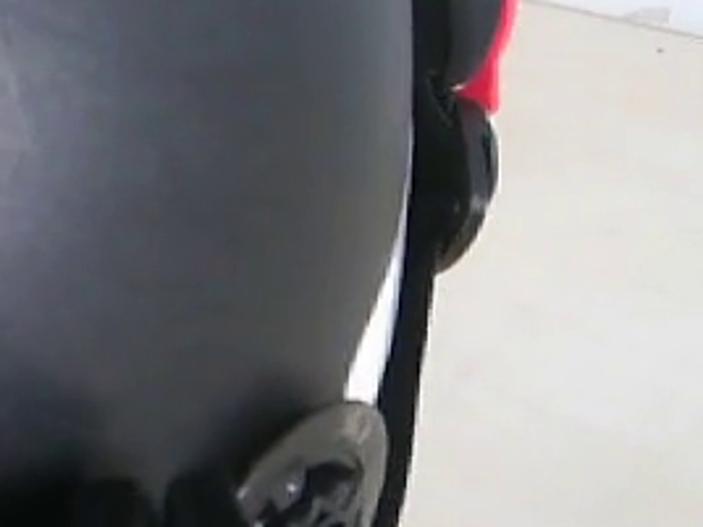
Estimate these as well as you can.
In this image, the depth of the spot at column 630, row 111 is roughly 623 mm.
In this image, the depth of the spot at column 98, row 452 is roughly 115 mm.
In this image, the depth of the spot at column 628, row 14 is roughly 646 mm.
In this image, the depth of the spot at column 14, row 232 is roughly 106 mm.
In this image, the depth of the spot at column 578, row 444 is roughly 501 mm.
In this image, the depth of the spot at column 132, row 281 is roughly 115 mm.
The spot at column 98, row 452 and the spot at column 14, row 232 sit about 22 mm from each other.
